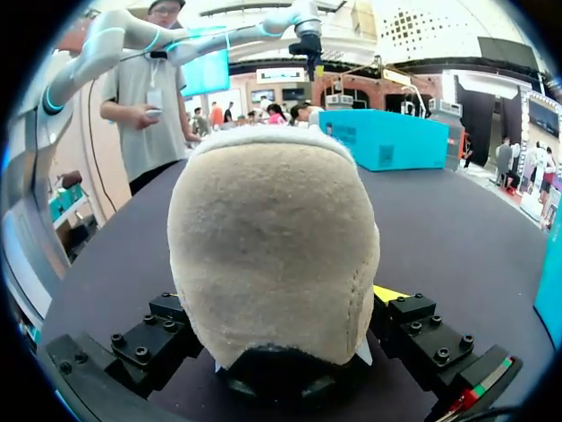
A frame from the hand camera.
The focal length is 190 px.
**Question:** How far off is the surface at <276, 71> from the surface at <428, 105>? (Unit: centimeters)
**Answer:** 474.7 cm

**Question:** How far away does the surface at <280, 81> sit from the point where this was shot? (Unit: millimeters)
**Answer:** 5044 mm

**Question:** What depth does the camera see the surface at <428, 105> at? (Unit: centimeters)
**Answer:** 349.6 cm

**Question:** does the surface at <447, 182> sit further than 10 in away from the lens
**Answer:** yes

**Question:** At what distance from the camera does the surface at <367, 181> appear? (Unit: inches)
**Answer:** 13.2 in

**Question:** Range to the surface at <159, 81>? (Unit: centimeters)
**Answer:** 60.7 cm

